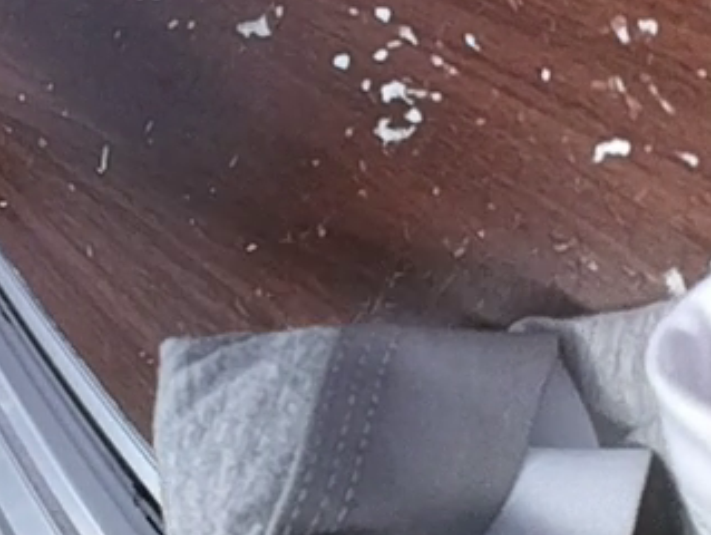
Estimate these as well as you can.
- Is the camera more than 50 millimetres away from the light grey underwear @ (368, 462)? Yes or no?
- Yes
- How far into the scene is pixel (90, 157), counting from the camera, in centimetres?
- 21.0 centimetres or so.
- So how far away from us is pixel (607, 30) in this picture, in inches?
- The depth is 4.6 inches.
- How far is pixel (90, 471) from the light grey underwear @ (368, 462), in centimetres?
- Around 14.3 centimetres, point to point.
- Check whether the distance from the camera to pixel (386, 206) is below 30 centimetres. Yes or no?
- Yes
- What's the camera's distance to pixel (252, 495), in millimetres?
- It's 87 millimetres away.
